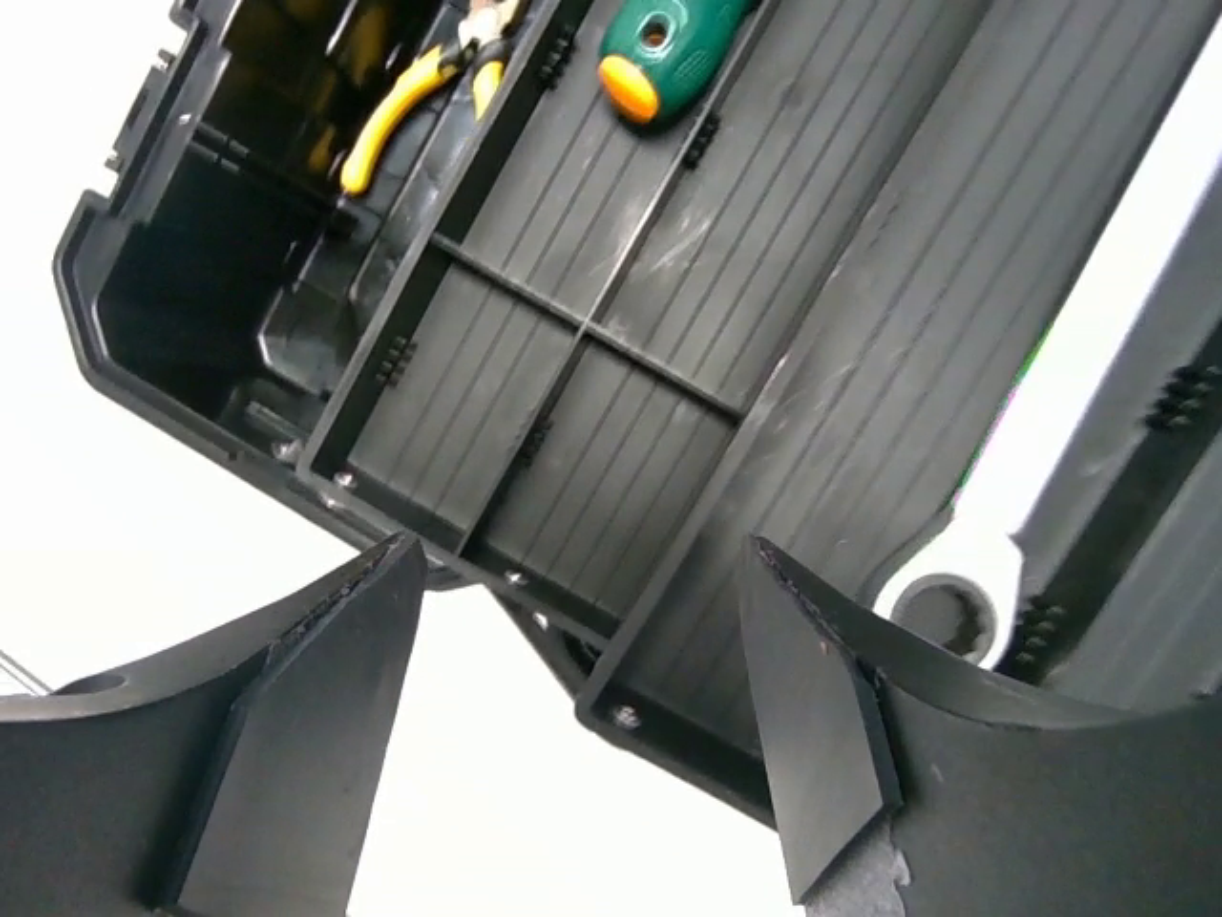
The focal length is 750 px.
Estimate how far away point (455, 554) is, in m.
0.237
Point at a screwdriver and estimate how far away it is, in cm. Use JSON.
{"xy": [663, 48], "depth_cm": 21.1}
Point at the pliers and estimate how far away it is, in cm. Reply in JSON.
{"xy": [482, 46], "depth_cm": 34.9}
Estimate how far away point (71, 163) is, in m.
0.400
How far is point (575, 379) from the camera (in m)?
0.254
